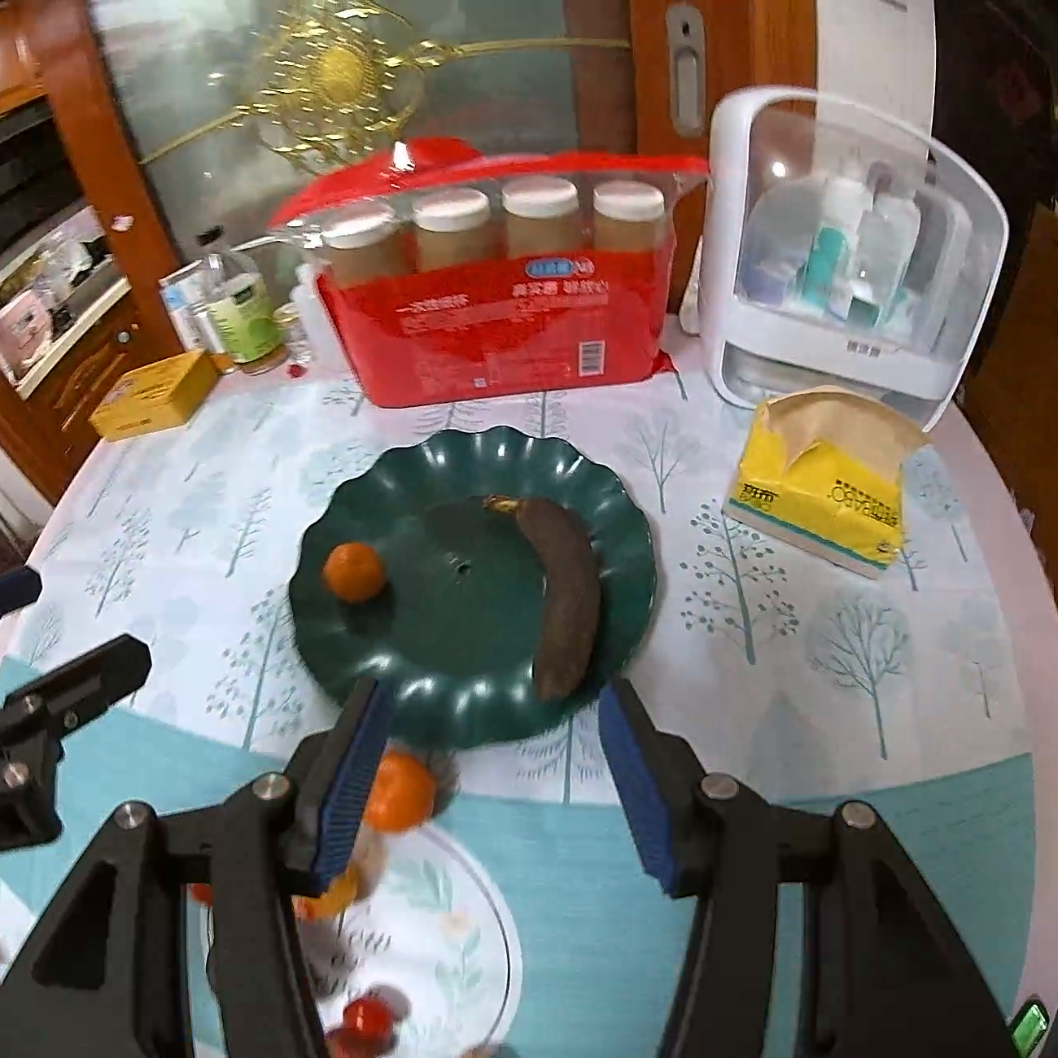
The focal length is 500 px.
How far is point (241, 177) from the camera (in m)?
0.421
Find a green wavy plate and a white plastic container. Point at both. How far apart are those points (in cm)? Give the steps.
Green wavy plate: at (452, 630), depth ≈ 31.3 cm
White plastic container: at (750, 273), depth ≈ 30.3 cm
Gap in the image plane ≈ 35.0 cm
Depth gap = 31.3 - 30.3 = 1.0 cm
Total distance = √(gap in the image plane² + depth gap²) = √(35.0² + 1.0²) = 35.0 cm
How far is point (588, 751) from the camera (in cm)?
26.6
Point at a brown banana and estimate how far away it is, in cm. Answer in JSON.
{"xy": [556, 534], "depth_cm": 31.0}
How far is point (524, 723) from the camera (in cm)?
26.1
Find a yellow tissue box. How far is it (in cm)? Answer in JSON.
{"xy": [818, 479], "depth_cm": 28.1}
